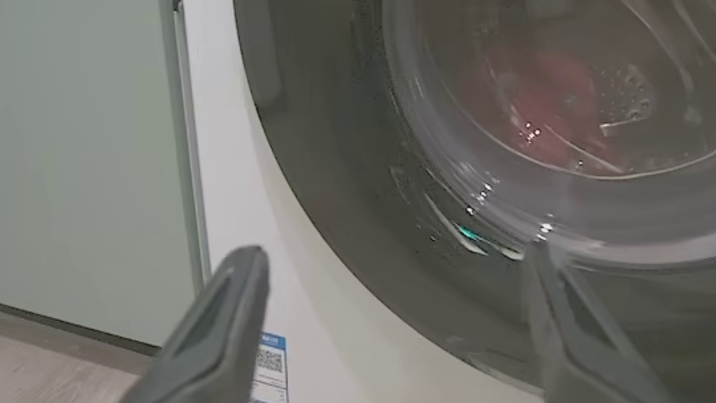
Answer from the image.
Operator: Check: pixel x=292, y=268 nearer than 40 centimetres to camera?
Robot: no
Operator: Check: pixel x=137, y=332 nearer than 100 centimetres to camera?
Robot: yes
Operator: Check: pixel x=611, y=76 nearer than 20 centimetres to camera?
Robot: no
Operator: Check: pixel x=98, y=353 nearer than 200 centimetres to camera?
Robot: yes
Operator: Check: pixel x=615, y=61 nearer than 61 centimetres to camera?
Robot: yes
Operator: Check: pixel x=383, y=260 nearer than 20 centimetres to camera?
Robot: no
